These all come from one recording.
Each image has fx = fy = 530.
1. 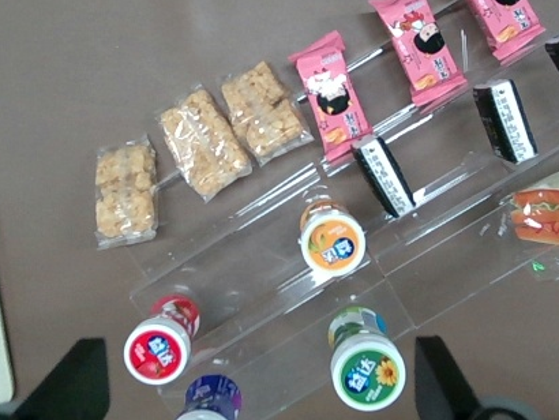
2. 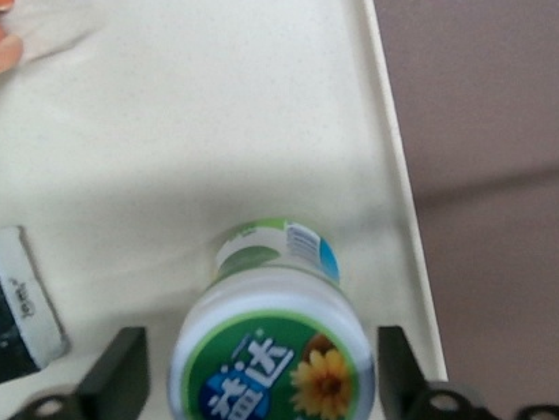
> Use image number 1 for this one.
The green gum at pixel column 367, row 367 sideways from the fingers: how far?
Right: 5.9cm.
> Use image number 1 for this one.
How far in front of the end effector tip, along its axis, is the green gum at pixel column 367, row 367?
~22.1cm.
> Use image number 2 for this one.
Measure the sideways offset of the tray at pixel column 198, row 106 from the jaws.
Left: 3.0cm.
